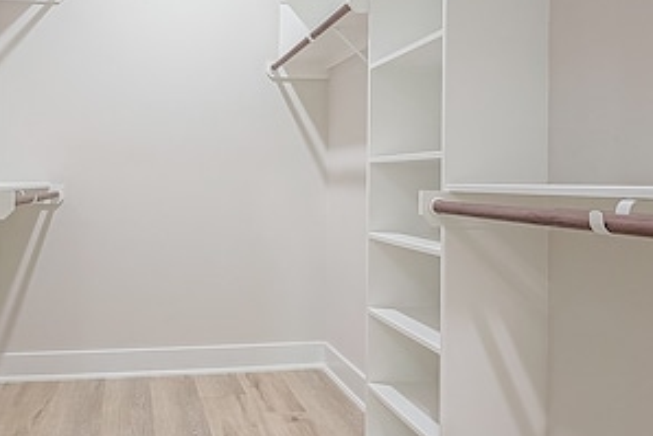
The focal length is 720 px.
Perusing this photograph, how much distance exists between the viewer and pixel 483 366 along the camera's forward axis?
1.76 m

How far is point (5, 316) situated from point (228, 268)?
110cm

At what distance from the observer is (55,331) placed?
341cm

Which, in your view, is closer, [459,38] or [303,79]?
[459,38]

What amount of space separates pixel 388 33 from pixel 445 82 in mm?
514

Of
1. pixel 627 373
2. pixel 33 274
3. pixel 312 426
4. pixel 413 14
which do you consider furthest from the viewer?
pixel 33 274

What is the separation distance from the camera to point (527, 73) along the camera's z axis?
1.77 m

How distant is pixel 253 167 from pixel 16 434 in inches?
64.8

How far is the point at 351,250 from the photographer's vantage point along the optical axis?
3283 millimetres

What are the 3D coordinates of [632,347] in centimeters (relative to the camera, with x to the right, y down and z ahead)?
(61, 26, 151)

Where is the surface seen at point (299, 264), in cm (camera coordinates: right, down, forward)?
(-15, 23, 370)

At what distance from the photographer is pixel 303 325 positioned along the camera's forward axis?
3.71 meters

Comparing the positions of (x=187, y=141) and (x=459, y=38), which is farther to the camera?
(x=187, y=141)

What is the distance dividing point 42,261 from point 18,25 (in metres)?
1.15

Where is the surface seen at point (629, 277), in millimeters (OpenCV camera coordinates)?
(613, 118, 1515)

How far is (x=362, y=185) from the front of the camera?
3144mm

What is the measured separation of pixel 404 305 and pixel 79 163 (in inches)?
74.0

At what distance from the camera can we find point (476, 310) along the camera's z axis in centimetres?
175

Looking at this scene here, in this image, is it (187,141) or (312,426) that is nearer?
(312,426)

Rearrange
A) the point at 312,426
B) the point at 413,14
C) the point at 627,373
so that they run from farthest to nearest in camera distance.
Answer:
the point at 312,426 > the point at 413,14 > the point at 627,373

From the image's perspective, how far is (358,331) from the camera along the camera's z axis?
10.5 ft

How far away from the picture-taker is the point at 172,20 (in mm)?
3491

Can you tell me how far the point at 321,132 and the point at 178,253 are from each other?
0.95 m
